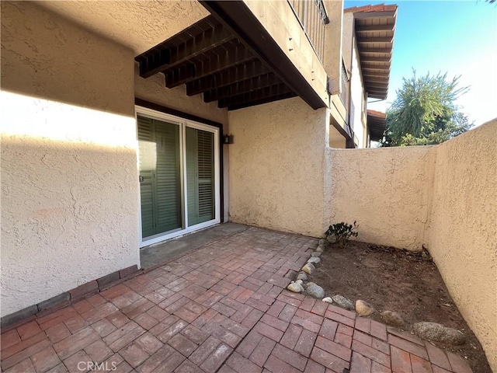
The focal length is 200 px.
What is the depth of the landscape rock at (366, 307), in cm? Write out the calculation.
Endpoints: (354, 308), (374, 308)
Actual size ≈ 20.9 cm
Size in the image = 374 − 354 = 20 px
Distance from the camera = focal length × actual size / size in the image = 200 × 20.9 / 20 = 209.0 cm
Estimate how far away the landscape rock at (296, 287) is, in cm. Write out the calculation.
Endpoints: (286, 287), (303, 287)
Actual size ≈ 21.5 cm
Size in the image = 303 − 286 = 17 px
Distance from the camera = focal length × actual size / size in the image = 200 × 21.5 / 17 = 252.9 cm
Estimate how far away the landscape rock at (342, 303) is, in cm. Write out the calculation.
Endpoints: (332, 296), (354, 308)
Actual size ≈ 28.9 cm
Size in the image = √((354 − 332)² + (308 − 296)²) = 25 px
Distance from the camera = focal length × actual size / size in the image = 200 × 28.9 / 25 = 231.2 cm
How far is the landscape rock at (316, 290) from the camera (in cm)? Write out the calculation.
Endpoints: (305, 285), (324, 295)
Actual size ≈ 27.2 cm
Size in the image = √((324 − 305)² + (295 − 285)²) = 21 px
Distance from the camera = focal length × actual size / size in the image = 200 × 27.2 / 21 = 259.0 cm
